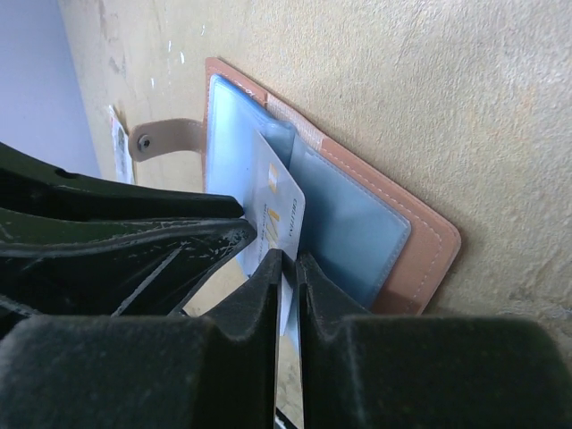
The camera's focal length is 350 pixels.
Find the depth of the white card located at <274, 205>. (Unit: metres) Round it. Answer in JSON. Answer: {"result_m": 0.15}
